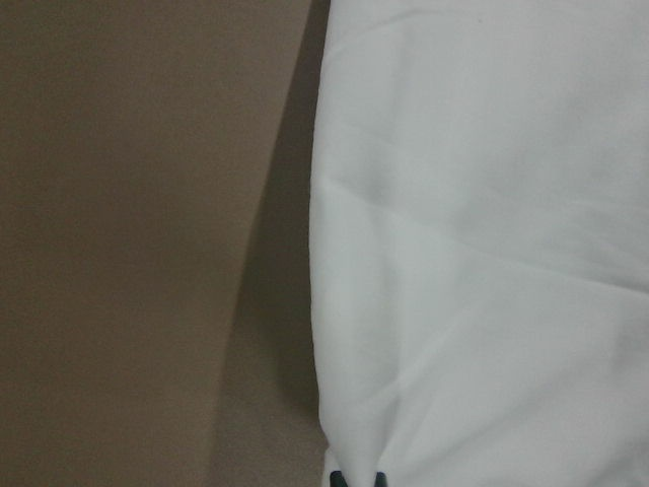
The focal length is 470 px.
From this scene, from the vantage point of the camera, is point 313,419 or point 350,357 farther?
point 313,419

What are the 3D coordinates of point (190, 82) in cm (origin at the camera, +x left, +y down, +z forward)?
(5.2, -6.4, 18.3)

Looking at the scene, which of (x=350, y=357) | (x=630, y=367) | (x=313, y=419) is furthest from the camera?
(x=630, y=367)

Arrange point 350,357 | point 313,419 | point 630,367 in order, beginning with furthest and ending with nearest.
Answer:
point 630,367 > point 313,419 > point 350,357

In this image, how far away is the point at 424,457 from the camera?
0.18 m

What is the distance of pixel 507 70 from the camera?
0.685 ft

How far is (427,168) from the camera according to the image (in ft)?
0.65

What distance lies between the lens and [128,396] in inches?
7.06

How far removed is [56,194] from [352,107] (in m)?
0.12

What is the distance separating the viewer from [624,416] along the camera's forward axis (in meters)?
0.22

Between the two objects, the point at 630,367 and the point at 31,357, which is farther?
the point at 630,367

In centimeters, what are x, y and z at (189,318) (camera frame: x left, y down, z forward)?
(5.3, 2.8, 18.4)

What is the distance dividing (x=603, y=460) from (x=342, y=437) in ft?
0.45

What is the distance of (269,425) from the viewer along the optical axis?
190 millimetres

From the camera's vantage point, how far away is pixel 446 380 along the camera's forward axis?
19.0 cm

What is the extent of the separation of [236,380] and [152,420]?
0.113 ft

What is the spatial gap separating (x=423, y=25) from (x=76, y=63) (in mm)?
139

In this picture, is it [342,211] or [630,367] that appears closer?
[342,211]

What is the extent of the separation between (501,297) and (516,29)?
11.9cm

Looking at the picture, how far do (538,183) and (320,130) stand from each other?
0.336 ft

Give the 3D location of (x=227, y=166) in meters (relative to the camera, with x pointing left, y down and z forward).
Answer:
(0.038, -0.031, 0.186)

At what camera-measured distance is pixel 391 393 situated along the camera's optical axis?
0.17 meters

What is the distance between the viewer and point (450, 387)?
19.1 cm
